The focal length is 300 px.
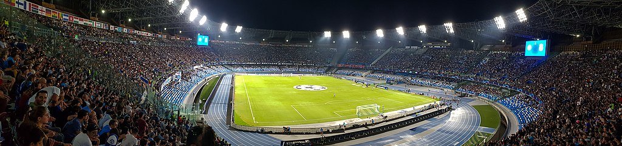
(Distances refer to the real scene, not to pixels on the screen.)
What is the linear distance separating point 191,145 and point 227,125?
26.5 metres

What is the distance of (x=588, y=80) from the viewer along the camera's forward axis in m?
30.9

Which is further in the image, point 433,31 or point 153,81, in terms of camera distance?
point 433,31

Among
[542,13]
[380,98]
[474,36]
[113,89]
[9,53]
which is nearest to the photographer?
[9,53]

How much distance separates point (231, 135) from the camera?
25.4 m

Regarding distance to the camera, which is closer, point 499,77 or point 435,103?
point 435,103

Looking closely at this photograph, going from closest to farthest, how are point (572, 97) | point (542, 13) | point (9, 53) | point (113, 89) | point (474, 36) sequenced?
point (9, 53) < point (113, 89) < point (572, 97) < point (542, 13) < point (474, 36)

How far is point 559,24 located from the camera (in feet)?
131

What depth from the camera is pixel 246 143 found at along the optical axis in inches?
943

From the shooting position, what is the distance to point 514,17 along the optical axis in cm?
4522

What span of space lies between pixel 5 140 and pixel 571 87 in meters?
41.2

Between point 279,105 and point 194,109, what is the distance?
1351cm

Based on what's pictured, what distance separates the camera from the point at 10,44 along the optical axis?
11.4m

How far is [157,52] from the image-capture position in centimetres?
4988

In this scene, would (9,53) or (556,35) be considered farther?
(556,35)

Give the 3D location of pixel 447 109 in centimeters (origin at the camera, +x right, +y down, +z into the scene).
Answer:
(1708, 460, 3788)

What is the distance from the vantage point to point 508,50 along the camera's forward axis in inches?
2328

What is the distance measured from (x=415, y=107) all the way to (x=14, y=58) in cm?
3998

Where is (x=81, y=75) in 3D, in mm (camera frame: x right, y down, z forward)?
(-10765, 128, 14156)

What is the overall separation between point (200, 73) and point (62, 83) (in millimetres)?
51521

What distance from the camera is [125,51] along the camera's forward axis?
38219 millimetres

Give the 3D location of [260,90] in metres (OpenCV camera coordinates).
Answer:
(-8.52, 3.01, 50.81)

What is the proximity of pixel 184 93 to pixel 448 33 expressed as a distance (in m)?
55.0
